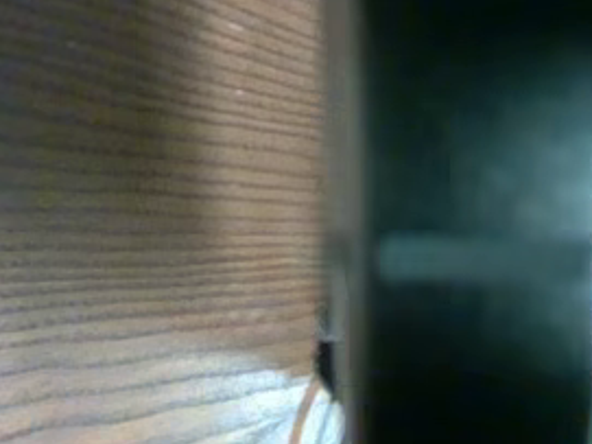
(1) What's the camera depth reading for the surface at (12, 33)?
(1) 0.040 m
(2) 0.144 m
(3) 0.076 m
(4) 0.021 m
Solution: 2
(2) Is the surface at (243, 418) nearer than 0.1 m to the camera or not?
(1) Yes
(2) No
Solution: 2
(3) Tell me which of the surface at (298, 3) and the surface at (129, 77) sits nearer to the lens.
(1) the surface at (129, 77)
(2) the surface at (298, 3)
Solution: 1
